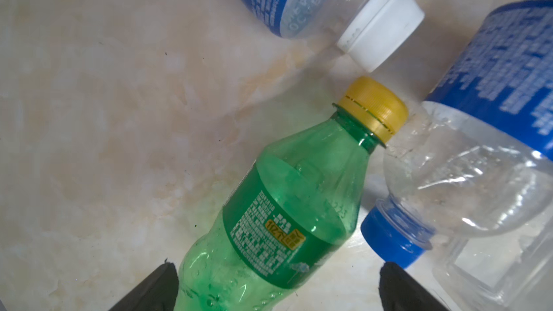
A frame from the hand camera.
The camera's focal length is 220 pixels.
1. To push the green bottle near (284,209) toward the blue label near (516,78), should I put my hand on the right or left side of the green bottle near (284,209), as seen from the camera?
Left.
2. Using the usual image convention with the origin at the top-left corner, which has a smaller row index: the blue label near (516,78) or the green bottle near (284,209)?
The blue label.
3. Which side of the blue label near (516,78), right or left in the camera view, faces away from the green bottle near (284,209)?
Right.
